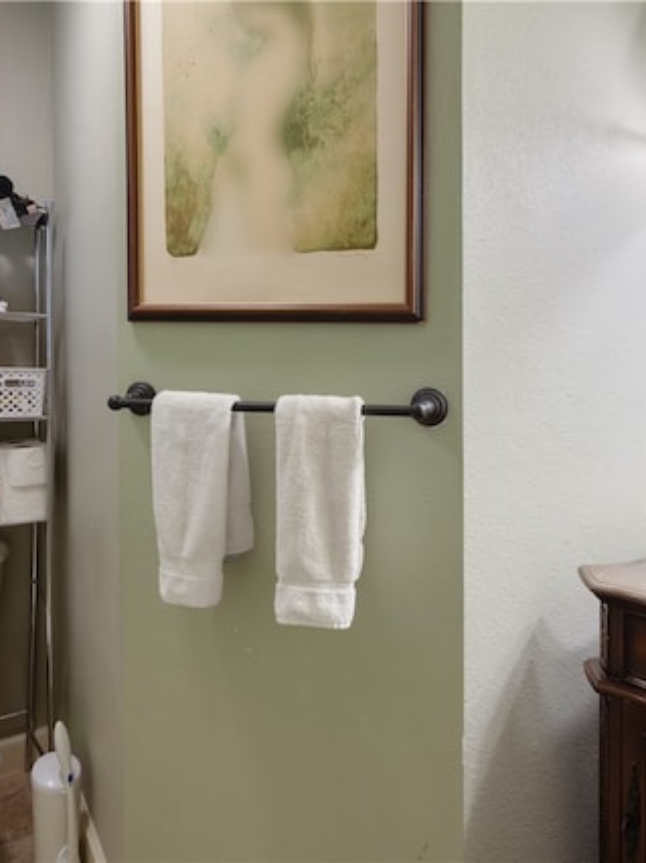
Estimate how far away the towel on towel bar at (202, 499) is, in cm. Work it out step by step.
Opposite edges: (192, 391), (207, 608)
Real span ≈ 38.9 cm
Apparent span = √((207 − 192)² + (608 − 391)²) = 218 px
Focal length ≈ 610 px
Distance from the camera = focal length × real span / apparent span = 610 × 38.9 / 218 = 108.8 cm
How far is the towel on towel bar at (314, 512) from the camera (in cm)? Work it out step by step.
Opposite edges: (320, 396), (320, 628)
Real span ≈ 37.7 cm
Apparent span = 628 − 396 = 232 px
Distance from the camera = focal length × real span / apparent span = 610 × 37.7 / 232 = 99.1 cm
